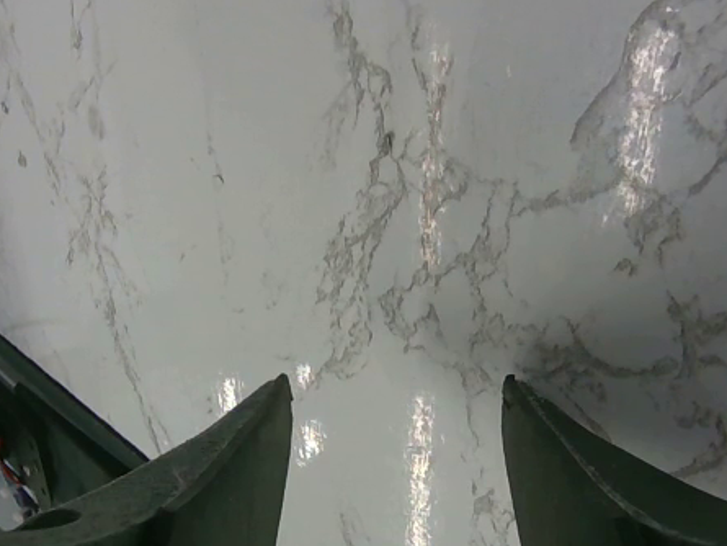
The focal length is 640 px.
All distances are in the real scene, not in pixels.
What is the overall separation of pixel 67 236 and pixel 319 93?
200mm

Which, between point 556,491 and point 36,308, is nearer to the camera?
point 556,491

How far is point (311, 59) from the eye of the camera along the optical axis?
16.7cm

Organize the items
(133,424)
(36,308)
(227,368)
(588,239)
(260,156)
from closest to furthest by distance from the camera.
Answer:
(588,239)
(260,156)
(227,368)
(133,424)
(36,308)

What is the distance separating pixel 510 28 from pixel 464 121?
2.1cm

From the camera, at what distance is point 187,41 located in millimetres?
203

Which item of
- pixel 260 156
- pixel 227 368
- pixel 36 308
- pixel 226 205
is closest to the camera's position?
pixel 260 156

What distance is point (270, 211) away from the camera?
19.8 cm

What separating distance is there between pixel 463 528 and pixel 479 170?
0.332ft

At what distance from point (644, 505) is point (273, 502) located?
2.93 inches

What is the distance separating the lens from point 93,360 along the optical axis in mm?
344

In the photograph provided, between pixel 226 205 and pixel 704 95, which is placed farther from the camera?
pixel 226 205

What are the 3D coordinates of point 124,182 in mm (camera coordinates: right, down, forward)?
(-93, -35, 259)

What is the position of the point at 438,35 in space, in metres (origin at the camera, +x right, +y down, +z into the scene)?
(0.016, -0.051, 0.138)

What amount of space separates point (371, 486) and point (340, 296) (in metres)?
0.06

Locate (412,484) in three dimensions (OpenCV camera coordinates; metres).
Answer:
(0.015, 0.063, 0.186)

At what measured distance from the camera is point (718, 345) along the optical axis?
0.370ft

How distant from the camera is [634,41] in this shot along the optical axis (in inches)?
4.33

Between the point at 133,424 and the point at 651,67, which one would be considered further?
the point at 133,424

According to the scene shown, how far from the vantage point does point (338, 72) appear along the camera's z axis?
16.2cm

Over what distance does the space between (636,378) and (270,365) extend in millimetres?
131

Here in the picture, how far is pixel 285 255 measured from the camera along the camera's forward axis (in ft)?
0.65

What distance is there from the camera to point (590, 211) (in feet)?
0.41
